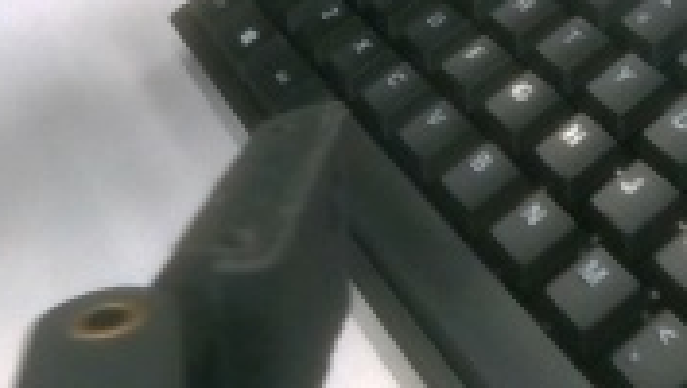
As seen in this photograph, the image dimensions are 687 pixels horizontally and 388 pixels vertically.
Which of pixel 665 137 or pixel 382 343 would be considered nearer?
pixel 665 137

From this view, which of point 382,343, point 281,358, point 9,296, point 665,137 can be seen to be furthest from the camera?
point 9,296

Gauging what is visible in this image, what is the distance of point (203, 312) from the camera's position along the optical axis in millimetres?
74

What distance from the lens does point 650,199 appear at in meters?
0.162

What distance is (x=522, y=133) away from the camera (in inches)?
7.27

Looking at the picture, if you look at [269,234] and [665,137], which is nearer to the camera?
[269,234]

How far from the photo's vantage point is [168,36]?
11.49 inches

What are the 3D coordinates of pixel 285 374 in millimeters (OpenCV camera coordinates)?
(-5, 16, 78)

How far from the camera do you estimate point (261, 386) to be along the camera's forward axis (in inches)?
3.03

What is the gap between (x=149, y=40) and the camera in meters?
0.295

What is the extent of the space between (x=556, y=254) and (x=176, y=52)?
16.5cm

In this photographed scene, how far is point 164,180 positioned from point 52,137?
0.176ft

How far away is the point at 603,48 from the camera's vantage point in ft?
0.619

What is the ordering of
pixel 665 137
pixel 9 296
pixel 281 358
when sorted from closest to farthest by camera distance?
pixel 281 358, pixel 665 137, pixel 9 296

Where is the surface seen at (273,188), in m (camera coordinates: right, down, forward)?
(-0.007, -0.001, 0.086)

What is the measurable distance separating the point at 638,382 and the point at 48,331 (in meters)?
0.105

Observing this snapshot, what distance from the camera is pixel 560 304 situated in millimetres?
158

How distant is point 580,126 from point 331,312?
0.339 feet

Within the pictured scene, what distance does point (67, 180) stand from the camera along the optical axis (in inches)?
10.50

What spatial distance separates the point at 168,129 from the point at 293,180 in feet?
0.600

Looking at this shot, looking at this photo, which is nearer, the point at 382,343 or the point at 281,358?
the point at 281,358

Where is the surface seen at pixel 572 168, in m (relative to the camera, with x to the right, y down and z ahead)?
(0.048, -0.005, 0.173)
